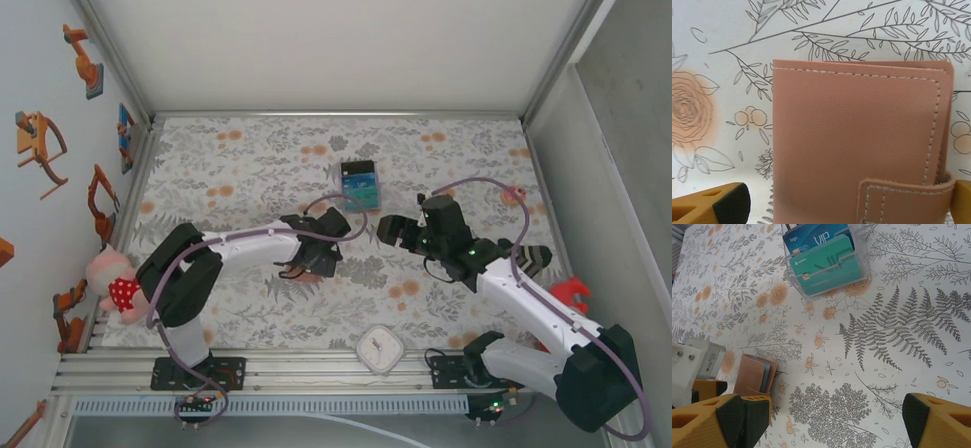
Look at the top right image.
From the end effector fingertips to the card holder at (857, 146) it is 2.6 cm.
